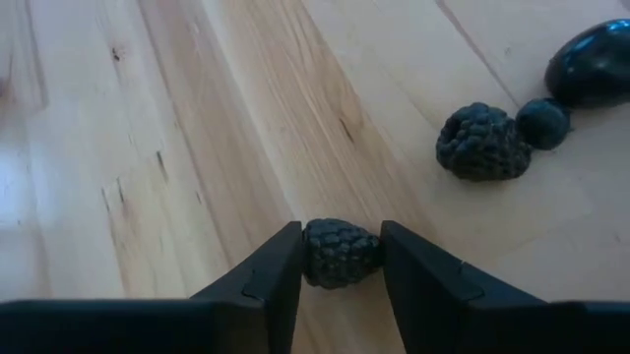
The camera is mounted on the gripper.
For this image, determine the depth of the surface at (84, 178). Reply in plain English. The range from the camera to the surface at (84, 178) is 164 mm.
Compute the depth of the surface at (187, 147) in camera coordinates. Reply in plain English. The camera is separated from the surface at (187, 147) by 147 mm.
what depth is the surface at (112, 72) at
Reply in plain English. The camera is separated from the surface at (112, 72) by 173 mm.
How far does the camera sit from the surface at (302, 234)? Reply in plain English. Looking through the camera, the surface at (302, 234) is about 101 mm away.
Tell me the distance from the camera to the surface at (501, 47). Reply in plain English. The camera depth at the surface at (501, 47) is 111 mm.
